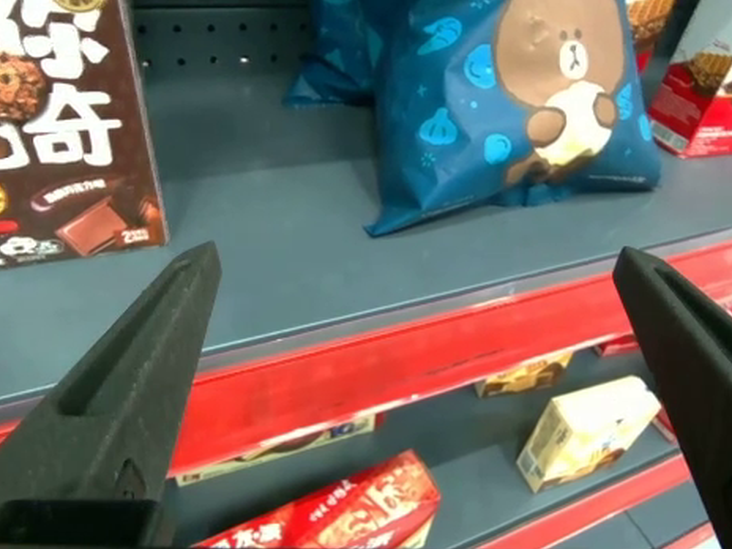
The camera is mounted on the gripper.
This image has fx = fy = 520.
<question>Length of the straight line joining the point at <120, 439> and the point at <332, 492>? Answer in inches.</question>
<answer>17.7 inches</answer>
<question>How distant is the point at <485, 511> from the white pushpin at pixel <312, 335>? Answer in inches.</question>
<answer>I can't see the white pushpin here.</answer>
